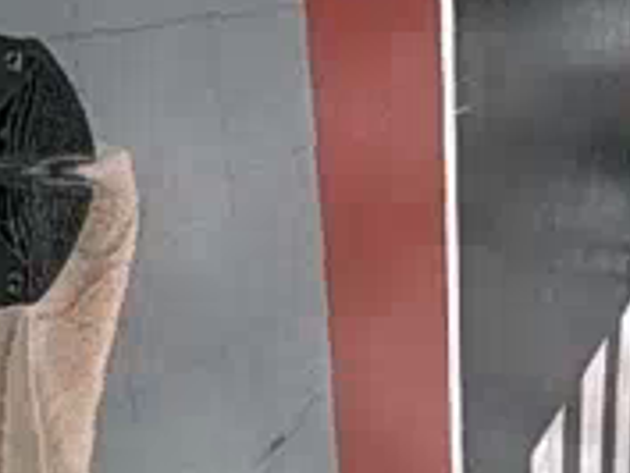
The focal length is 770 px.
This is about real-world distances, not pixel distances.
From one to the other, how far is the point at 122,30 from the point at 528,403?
10.921 ft

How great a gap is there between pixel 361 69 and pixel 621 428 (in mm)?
4945

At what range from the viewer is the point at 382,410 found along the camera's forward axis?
9.302 feet

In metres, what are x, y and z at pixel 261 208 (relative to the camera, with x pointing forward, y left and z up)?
(2.093, 0.141, 0.080)

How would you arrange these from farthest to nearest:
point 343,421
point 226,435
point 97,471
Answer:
point 343,421, point 226,435, point 97,471

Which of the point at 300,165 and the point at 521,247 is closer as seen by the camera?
the point at 300,165

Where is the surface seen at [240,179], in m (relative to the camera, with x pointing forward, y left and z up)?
(2.004, 0.190, 0.150)

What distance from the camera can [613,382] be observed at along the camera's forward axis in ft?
19.181

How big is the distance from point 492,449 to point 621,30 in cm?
285.0

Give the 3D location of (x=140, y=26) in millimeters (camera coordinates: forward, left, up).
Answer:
(1668, 379, 460)

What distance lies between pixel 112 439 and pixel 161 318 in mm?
286

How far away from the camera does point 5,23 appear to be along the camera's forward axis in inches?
55.26

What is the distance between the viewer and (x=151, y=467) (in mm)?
1899

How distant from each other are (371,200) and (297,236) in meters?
0.420

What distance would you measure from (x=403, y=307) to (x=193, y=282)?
3.751 ft

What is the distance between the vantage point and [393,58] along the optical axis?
8.397 feet

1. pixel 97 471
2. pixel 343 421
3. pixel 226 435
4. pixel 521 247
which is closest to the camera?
pixel 97 471

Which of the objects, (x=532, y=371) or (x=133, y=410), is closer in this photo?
(x=133, y=410)

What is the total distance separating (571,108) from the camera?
4.201 meters

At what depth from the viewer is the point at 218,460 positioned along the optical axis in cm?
210.3

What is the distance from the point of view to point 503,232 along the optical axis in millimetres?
3586

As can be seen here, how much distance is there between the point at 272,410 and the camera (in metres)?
2.271

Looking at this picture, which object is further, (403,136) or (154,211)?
(403,136)
